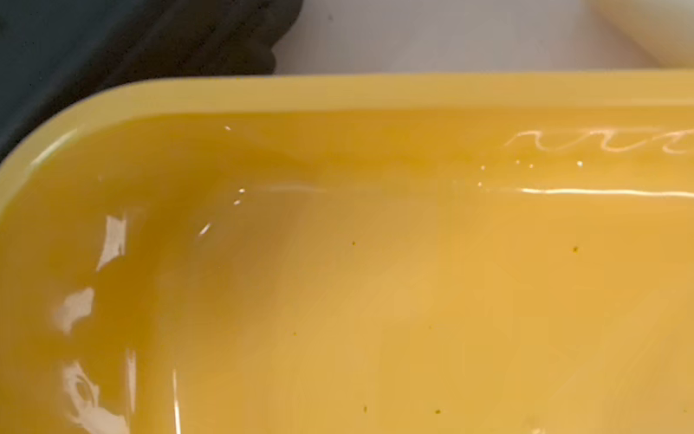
depth of the point at (42, 35): 12cm.
the point at (16, 105) observed depth: 12cm.
3D dist the point at (42, 35) to the point at (31, 141): 2cm.
estimated depth of the point at (686, 37): 13cm.
the point at (120, 34) distance from lens: 12cm.
distance camera to the point at (56, 378): 14cm.
the point at (31, 141) range from camera: 12cm.
estimated 3D distance, the point at (334, 42) to the point at (56, 378): 11cm.
